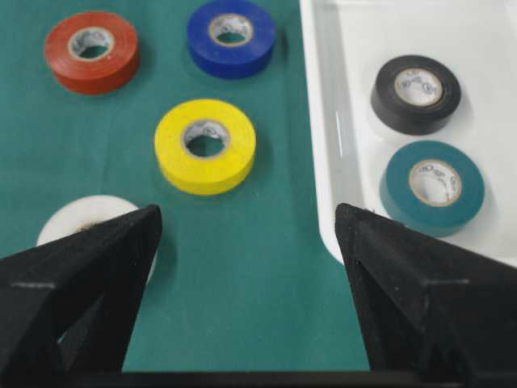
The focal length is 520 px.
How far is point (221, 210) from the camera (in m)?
0.379
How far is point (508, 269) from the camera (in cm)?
9.5
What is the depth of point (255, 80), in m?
0.436
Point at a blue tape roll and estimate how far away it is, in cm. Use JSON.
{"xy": [237, 60], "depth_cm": 42.1}
